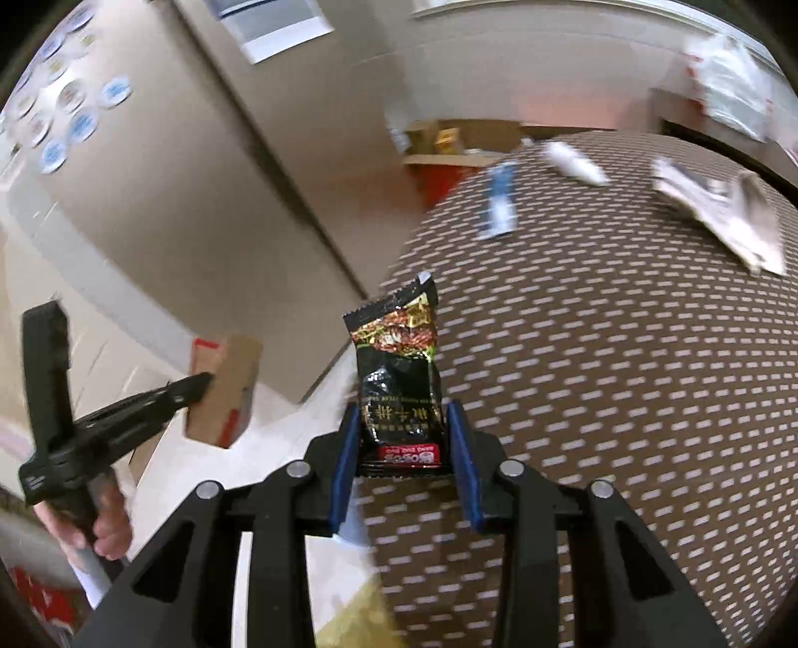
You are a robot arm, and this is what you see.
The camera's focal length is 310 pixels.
Does reaching the blue tube with the camera take a longer move than reaching the black snack wrapper?
(A) yes (B) no
=> A
Suppose a depth sensor's output is colored so far things are bright and near things are dark. Which of the blue tube or the black snack wrapper shows up darker?
(A) the blue tube (B) the black snack wrapper
=> B
